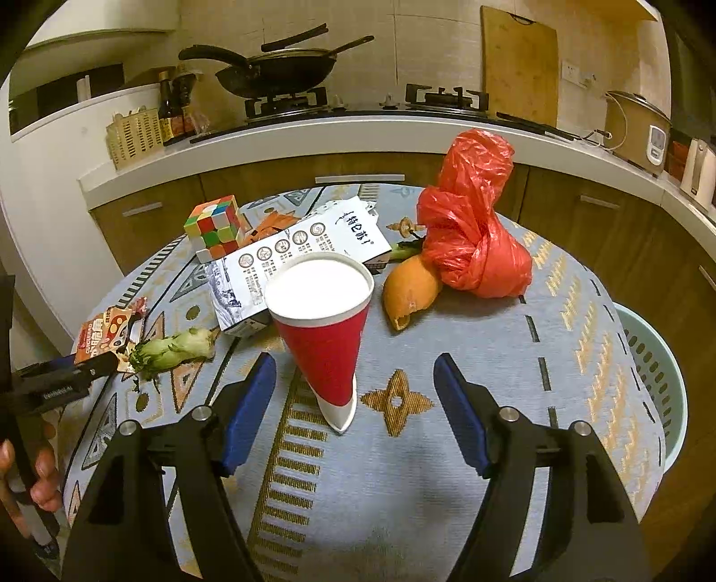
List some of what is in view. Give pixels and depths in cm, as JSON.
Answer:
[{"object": "white carton", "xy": [257, 277], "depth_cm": 18.3}, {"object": "table", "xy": [402, 471], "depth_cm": 12.4}, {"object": "green vegetable scrap", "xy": [174, 350], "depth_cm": 17.7}, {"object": "knotted red plastic bag", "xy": [474, 224], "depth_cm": 18.0}, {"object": "upright red paper cup", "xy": [322, 331], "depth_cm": 11.5}, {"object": "orange peel", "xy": [410, 290], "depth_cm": 19.0}]

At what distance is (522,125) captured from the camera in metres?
0.38

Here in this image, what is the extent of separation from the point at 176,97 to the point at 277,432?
1.00 m

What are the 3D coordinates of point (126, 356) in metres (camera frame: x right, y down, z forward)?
(-0.207, 0.058, 0.178)

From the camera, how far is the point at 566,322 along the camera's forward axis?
0.18 metres

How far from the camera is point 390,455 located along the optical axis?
13.2 cm

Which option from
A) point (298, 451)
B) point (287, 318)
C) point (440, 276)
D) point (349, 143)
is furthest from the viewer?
point (349, 143)

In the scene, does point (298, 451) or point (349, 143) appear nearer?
point (298, 451)

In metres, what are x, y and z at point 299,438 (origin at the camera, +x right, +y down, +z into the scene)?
(-0.034, 0.086, 0.143)

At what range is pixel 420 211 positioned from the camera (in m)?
0.20

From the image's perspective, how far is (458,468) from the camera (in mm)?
120

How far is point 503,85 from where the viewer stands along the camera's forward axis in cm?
64.5

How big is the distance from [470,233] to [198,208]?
29.5 cm

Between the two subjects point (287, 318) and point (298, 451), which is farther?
point (298, 451)

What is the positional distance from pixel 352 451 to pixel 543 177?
506 millimetres

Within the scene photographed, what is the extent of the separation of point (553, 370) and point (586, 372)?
3.1cm

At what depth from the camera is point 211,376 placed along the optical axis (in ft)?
0.58

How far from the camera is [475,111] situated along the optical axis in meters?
0.54
